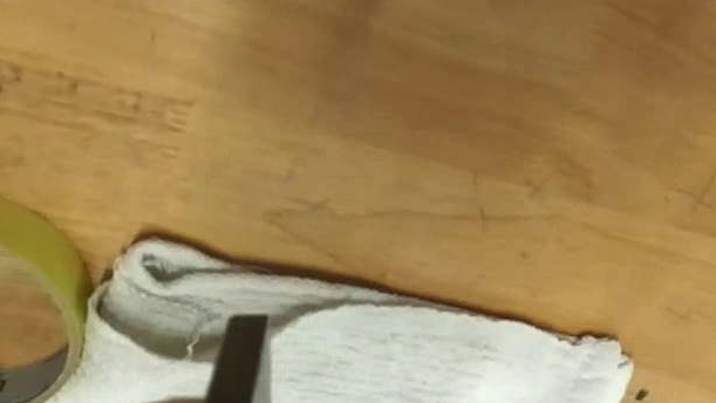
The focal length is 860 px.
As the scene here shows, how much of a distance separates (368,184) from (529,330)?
8.5 cm

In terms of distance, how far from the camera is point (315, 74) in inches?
10.49

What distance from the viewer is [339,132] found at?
0.908 ft

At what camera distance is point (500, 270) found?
308 mm

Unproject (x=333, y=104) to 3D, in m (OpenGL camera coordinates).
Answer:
(-0.008, 0.030, -0.272)

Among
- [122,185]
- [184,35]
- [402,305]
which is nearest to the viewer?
[184,35]

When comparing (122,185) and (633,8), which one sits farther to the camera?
(122,185)

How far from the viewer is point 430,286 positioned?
0.311 metres

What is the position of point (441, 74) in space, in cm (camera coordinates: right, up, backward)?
(2.6, 3.9, -26.8)

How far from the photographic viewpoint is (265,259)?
30.1 cm

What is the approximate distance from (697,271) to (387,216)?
0.116 meters

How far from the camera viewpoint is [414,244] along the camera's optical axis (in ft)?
0.987

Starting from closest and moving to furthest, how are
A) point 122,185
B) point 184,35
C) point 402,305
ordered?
point 184,35
point 122,185
point 402,305

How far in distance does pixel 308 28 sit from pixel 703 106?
12.8cm

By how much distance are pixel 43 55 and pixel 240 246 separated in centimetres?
9.0

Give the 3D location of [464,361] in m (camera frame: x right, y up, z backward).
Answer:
(0.040, -0.060, -0.319)

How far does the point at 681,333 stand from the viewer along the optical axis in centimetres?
32.8

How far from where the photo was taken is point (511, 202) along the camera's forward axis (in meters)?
0.294

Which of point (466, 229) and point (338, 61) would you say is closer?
point (338, 61)

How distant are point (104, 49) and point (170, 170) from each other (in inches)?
1.75

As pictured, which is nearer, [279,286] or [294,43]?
[294,43]

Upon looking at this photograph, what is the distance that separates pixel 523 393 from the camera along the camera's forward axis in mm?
329

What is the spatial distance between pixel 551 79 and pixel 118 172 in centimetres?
14.2
